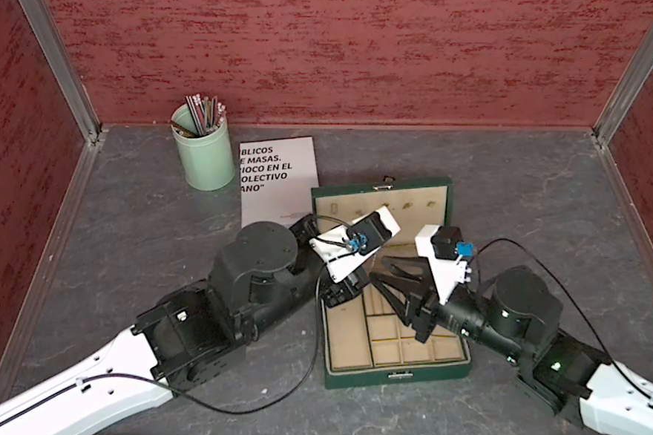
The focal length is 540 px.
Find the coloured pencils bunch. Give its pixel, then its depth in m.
(205, 114), 1.063 m
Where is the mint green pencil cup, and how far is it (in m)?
(208, 162), 1.087 m
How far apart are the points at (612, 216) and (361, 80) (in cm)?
58.6
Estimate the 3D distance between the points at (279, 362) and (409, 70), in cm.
64.6
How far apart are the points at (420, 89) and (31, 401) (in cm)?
95.3
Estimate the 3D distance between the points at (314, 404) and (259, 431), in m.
0.094
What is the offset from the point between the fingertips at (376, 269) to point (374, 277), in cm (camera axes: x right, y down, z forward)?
-0.5, 0.6, -2.1
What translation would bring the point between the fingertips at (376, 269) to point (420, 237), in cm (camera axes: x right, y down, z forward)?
4.3, -5.4, -8.8
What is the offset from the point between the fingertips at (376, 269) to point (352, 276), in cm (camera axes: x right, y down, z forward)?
-4.0, -1.9, -15.5
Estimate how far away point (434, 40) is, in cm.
108.5
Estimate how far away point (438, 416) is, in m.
0.840
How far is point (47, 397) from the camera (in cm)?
44.1
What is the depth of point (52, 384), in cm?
44.8
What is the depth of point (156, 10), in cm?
103.9
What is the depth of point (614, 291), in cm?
98.0
